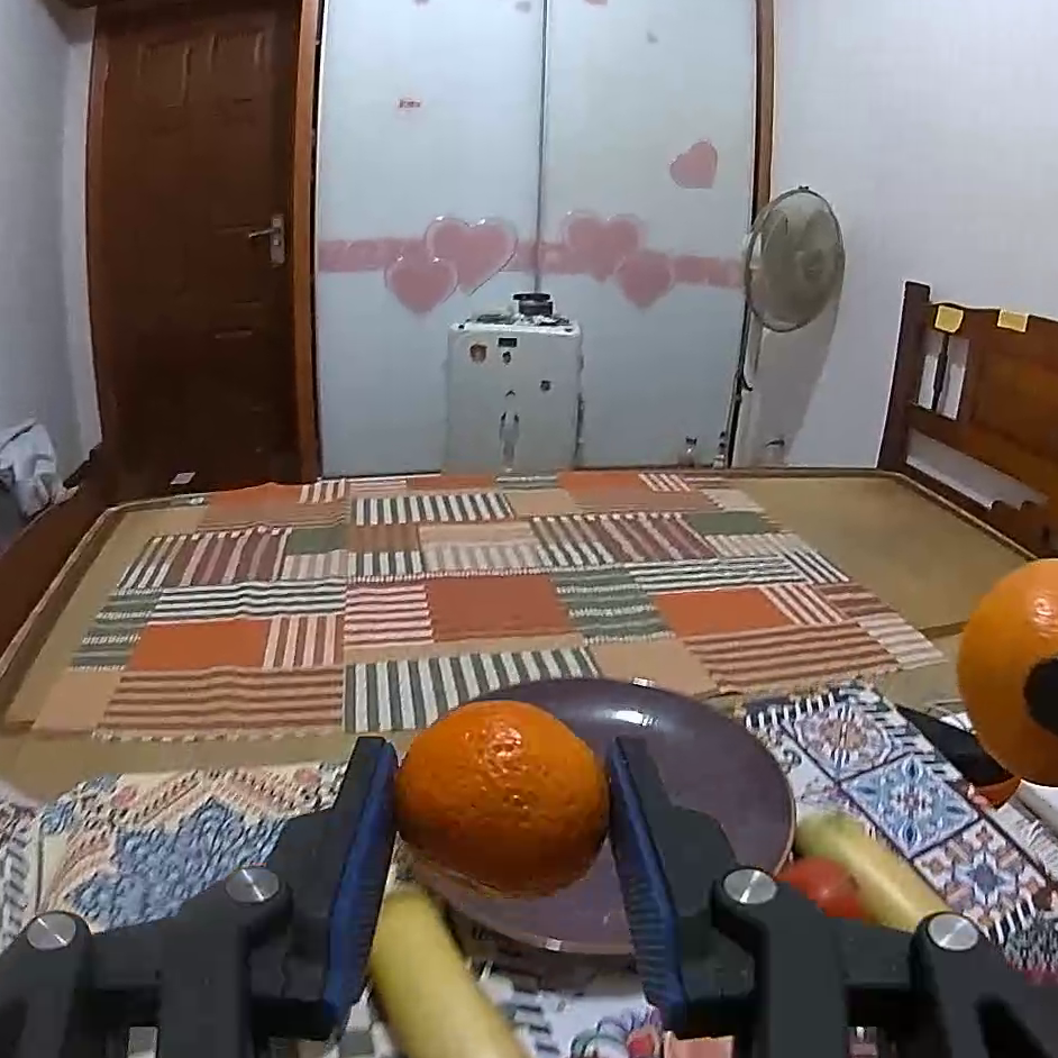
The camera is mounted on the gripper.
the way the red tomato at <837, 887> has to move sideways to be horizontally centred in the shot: left.
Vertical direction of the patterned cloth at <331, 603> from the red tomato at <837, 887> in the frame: up
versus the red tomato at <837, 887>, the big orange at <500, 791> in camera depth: closer
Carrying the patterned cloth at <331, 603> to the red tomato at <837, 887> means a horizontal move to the right in the frame.
